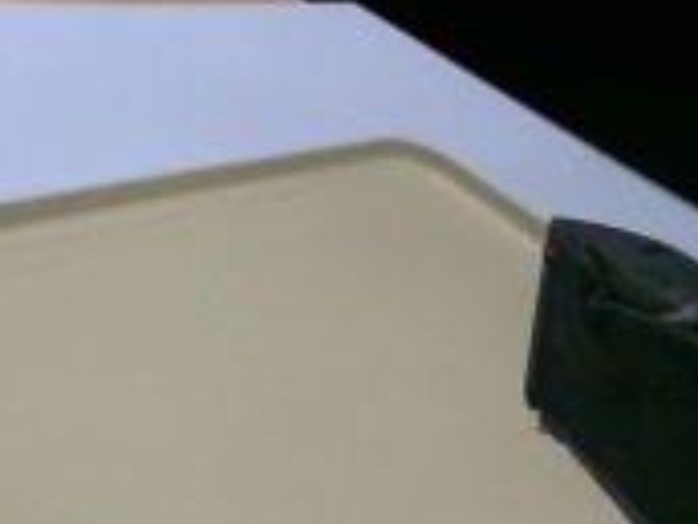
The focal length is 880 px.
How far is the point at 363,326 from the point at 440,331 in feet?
0.14

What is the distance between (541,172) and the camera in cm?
62.2

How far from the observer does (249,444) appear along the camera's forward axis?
1.003ft

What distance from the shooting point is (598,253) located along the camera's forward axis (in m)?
0.10

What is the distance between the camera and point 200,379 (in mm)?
321

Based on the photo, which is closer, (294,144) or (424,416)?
(424,416)

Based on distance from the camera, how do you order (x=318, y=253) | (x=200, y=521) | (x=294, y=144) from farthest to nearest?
(x=294, y=144)
(x=318, y=253)
(x=200, y=521)

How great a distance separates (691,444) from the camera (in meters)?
0.09

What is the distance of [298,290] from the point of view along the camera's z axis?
394 millimetres

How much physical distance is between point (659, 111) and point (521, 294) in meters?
0.71

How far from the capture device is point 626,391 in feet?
0.30

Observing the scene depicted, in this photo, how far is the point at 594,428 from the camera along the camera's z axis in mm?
97

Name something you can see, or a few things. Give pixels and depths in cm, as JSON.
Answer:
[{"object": "tray", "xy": [261, 391], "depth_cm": 33.0}]

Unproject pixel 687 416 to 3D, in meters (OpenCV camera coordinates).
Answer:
(0.028, 0.013, 0.085)

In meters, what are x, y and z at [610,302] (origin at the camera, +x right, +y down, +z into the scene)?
(0.024, 0.004, 0.094)

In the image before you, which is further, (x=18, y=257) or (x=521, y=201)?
(x=521, y=201)

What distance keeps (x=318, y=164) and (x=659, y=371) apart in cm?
41.1

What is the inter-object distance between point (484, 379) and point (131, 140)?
20.6cm
